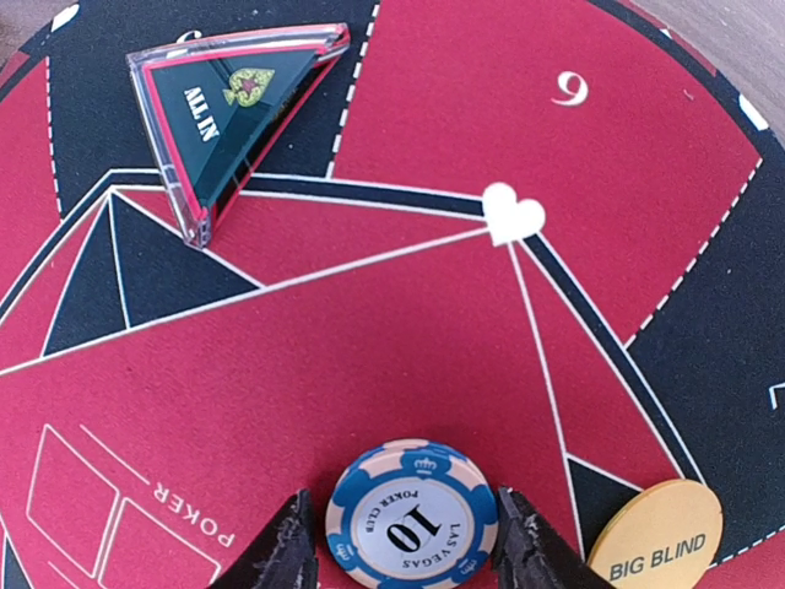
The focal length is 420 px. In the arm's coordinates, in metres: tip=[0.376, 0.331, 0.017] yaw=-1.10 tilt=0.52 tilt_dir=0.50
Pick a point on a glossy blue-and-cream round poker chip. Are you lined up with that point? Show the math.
Glossy blue-and-cream round poker chip: pixel (412, 515)
Where the gripper would land: (405, 513)
Gap right in the picture ≈ 0.001 m
Gap up in the picture ≈ 0.003 m
Picture right, in the arm's axes = (cos(yaw), sin(yaw)) = (cos(-1.10), sin(-1.10)) = (0.454, -0.891)
Picture up, in the arm's axes = (-sin(yaw), cos(yaw)) = (0.891, 0.454)
Move = gap right · picture right + gap up · picture up = 0.001 · (0.454, -0.891) + 0.003 · (0.891, 0.454) = (0.003, 0.000) m
New position = tip + move = (0.376, 0.331) + (0.003, 0.000) = (0.379, 0.331) m
Length of the move = √(0.003² + 0.000²) = 0.003 m
Lined up (within 0.02 m)? 0.003 < 0.02, so yes
